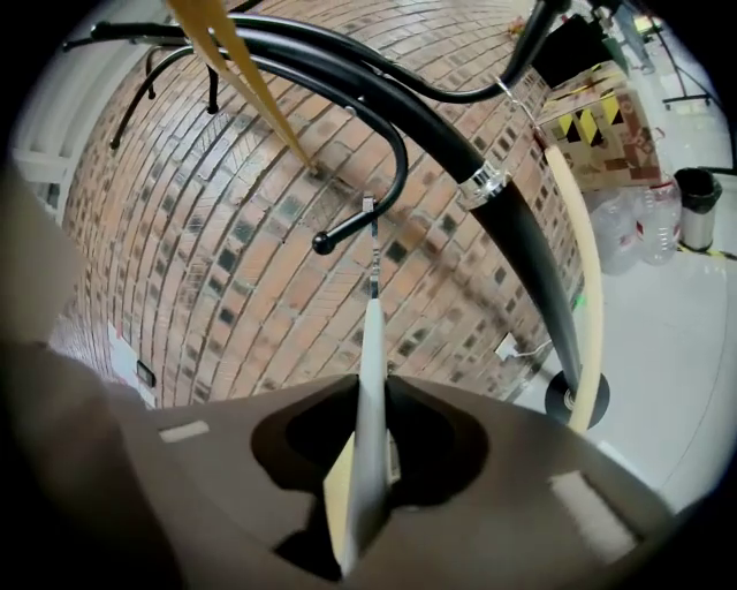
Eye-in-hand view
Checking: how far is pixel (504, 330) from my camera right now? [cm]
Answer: approx. 50.5 centimeters
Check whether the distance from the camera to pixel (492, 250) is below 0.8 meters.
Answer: yes
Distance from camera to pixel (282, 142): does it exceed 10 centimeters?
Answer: yes
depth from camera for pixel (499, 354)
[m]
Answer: approx. 0.524 meters
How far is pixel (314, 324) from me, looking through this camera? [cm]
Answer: approx. 38.4 centimeters
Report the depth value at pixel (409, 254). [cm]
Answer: approx. 38.6 centimeters
